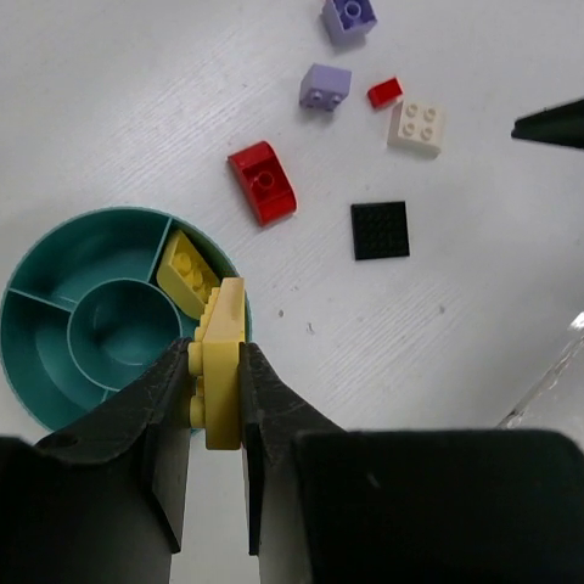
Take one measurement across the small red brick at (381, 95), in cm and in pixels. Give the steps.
Real size: about 2.9 cm
Endpoints: (369, 102), (401, 86)
Apparent size = sqrt((401 - 369)^2 + (102 - 86)^2) = 36 px
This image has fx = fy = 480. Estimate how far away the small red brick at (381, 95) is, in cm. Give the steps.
Distance = focal length * real size / apparent size = 480 * 2.9 / 36 = 38.7 cm
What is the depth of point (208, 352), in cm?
12.7
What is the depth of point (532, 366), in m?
0.428
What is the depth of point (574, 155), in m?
0.431
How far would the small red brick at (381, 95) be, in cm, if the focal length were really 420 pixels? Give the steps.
Distance = focal length * real size / apparent size = 420 * 2.9 / 36 = 33.8 cm
